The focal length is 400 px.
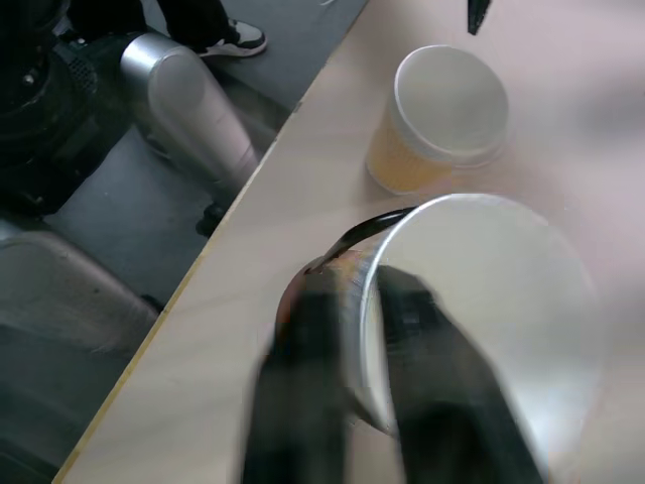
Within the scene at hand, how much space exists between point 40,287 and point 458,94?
392 millimetres

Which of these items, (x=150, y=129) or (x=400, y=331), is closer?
(x=400, y=331)

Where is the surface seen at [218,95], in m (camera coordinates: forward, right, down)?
(0.447, -0.113, -0.166)

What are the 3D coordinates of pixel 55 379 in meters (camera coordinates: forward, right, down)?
(0.814, -0.543, 0.282)

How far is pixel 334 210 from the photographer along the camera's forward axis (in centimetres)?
28.7

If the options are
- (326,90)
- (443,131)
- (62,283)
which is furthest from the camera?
(62,283)

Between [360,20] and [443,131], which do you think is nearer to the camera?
[443,131]

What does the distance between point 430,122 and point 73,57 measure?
1.091ft

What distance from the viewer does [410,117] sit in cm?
23.7

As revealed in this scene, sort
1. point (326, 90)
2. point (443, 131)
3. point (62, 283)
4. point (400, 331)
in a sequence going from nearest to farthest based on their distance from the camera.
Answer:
point (400, 331) → point (443, 131) → point (326, 90) → point (62, 283)

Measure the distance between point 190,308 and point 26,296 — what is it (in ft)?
0.704

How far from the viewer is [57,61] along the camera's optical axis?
0.338 m

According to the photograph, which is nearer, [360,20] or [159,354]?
[159,354]

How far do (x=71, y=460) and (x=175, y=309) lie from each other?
10.2 centimetres

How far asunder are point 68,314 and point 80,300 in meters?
0.017

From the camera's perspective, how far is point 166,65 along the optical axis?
386mm

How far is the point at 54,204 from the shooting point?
403 millimetres

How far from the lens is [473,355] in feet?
0.221

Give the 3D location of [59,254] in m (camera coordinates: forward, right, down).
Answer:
(0.385, -0.253, 0.011)

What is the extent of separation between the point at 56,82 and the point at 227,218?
214 mm

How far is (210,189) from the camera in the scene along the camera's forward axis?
55.4cm

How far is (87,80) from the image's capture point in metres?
0.366

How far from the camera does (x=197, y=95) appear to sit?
1.358 feet
